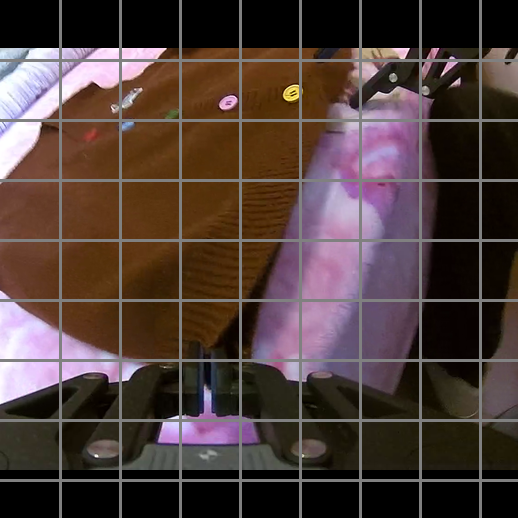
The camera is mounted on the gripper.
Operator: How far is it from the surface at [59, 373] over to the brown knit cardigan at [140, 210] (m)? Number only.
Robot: 0.140
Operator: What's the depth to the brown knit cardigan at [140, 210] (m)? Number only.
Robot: 0.261
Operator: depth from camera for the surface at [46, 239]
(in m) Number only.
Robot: 0.281
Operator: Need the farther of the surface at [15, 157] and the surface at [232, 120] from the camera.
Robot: surface at [15, 157]
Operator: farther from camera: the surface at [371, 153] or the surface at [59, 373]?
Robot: surface at [371, 153]
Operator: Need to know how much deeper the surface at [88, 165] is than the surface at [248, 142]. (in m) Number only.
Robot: 0.067
